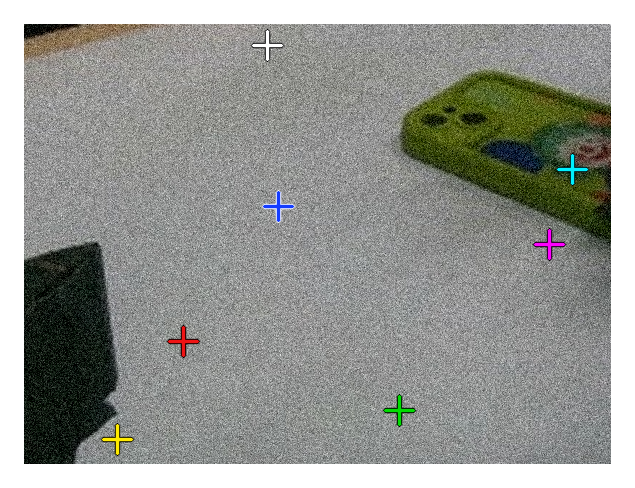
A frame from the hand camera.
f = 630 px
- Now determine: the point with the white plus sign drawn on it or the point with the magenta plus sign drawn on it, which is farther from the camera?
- The point with the white plus sign drawn on it, I'd say.
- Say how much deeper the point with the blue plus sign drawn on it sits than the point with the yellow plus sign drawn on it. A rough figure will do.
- 80 mm more distance.
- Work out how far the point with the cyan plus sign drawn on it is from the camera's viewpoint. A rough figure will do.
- It's about 251 mm away.
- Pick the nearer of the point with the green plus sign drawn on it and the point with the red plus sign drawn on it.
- Looks like the point with the green plus sign drawn on it.
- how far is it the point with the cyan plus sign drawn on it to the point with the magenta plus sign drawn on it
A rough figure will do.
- About 39 mm apart.
